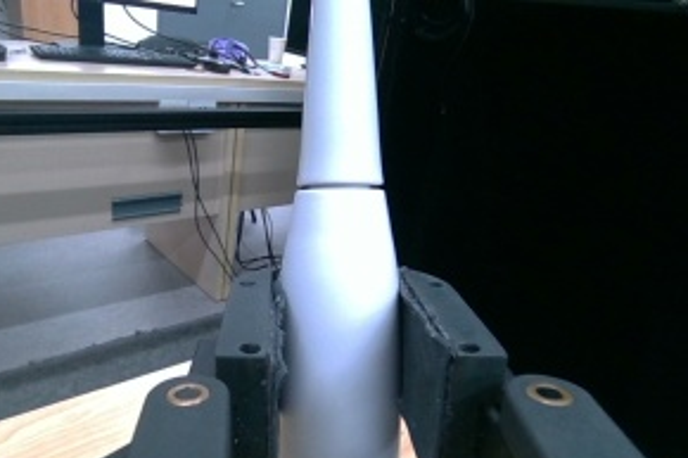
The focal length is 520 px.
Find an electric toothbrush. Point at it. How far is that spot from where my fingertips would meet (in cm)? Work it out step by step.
Where the fingertips would meet: at (328, 294), depth ≈ 11.2 cm
Electric toothbrush: at (338, 392), depth ≈ 9.5 cm
Forward = object depth - fingertip depth = 9.5 - 11.2 = -1.7 cm
Right of the fingertips ≈ 0.0 cm
Down from the fingertips ≈ 1.8 cm
Total distance = sqrt(forward^2 + right^2 + down^2) = sqrt((-1.7)^2 + 0.0^2 + 1.8^2) = 2.5 cm
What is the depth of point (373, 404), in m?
0.096
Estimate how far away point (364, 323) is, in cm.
9.5
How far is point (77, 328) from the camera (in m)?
1.584
